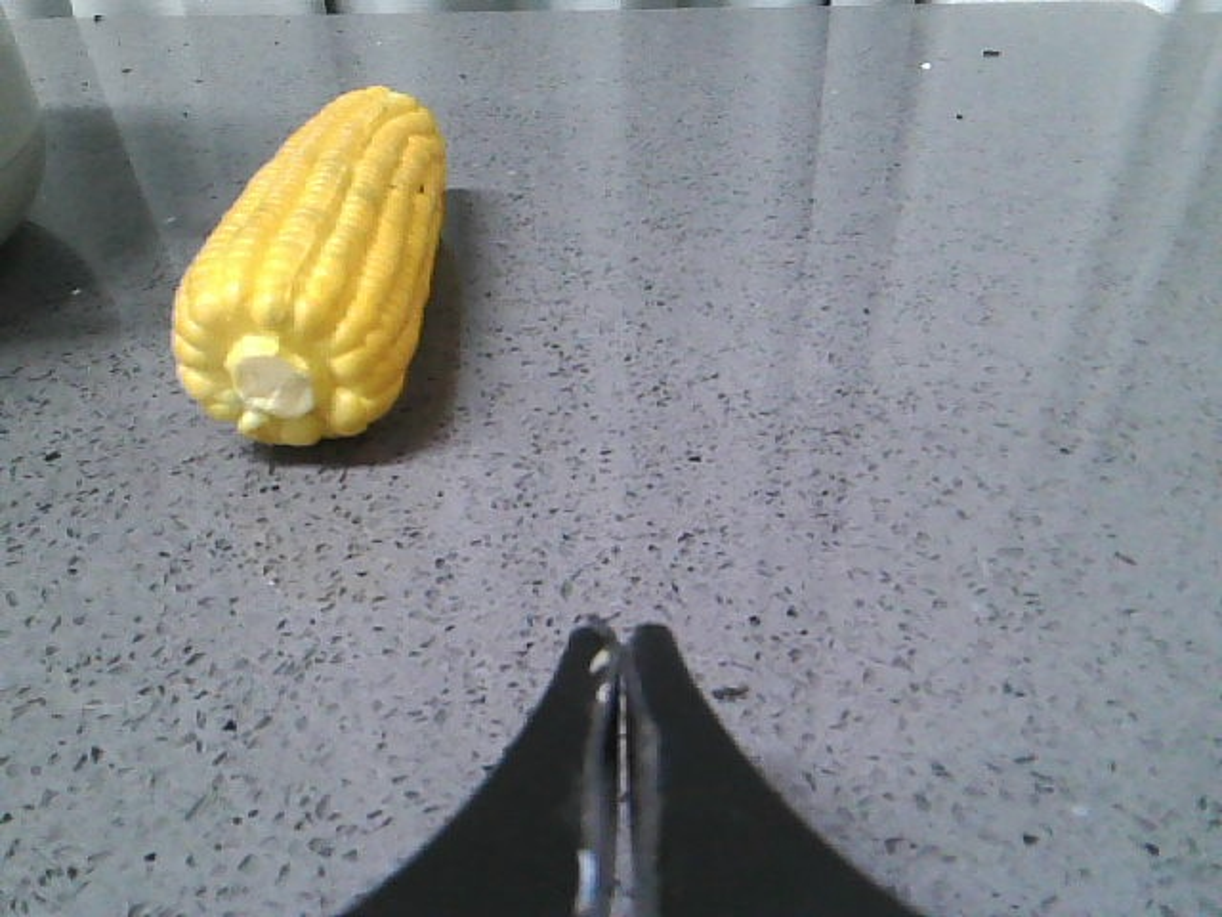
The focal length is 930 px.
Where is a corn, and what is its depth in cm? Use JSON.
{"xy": [316, 258], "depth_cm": 20.1}
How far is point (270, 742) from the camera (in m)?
0.158
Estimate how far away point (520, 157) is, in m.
0.374
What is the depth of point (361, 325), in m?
0.198
